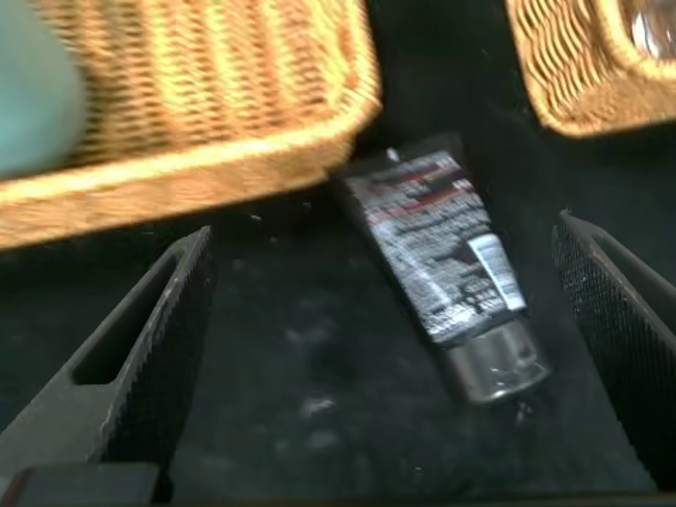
- Before I do anything, I need to know how wide the black squeeze tube is. (in cm)
- My estimate is 5.2 cm.
- Tell me the actual length of the black squeeze tube. (in cm)
- Probably 13.0 cm.
- How far does the black squeeze tube lie from the point of view of this shot? (in cm)
- 22.7 cm from the camera.
